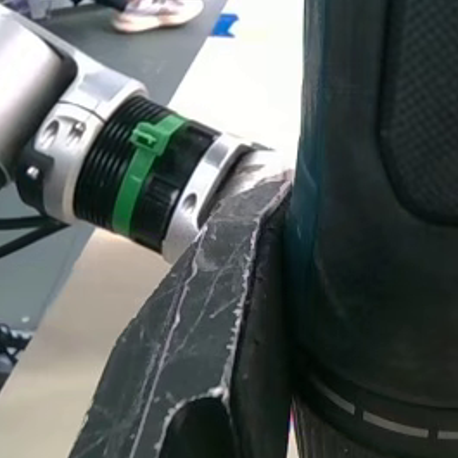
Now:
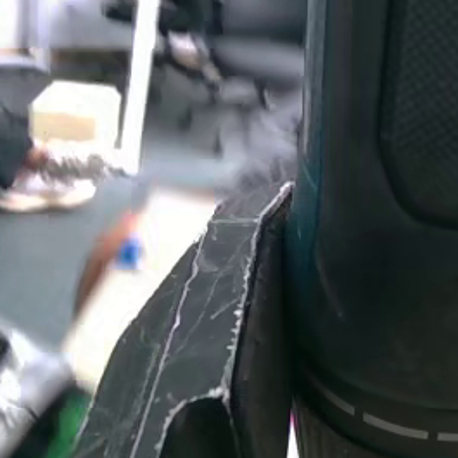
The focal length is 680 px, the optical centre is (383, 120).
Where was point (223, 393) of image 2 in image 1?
on the gripper
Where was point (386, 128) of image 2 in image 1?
on the gripper
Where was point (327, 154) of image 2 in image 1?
on the gripper
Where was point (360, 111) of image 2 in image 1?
on the gripper
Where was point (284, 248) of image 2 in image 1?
on the gripper
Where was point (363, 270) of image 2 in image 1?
on the gripper
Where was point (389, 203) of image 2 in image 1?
on the gripper
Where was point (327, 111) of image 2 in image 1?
on the gripper
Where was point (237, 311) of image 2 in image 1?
on the gripper
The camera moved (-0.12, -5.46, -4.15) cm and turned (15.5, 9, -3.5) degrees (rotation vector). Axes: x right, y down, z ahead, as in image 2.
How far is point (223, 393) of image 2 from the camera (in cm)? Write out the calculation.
In image 1: it moves with the camera, so can't triangulate
Estimated depth ≈ 5.7 cm
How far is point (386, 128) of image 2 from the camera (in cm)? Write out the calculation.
In image 1: it moves with the camera, so can't triangulate
Estimated depth ≈ 6.1 cm
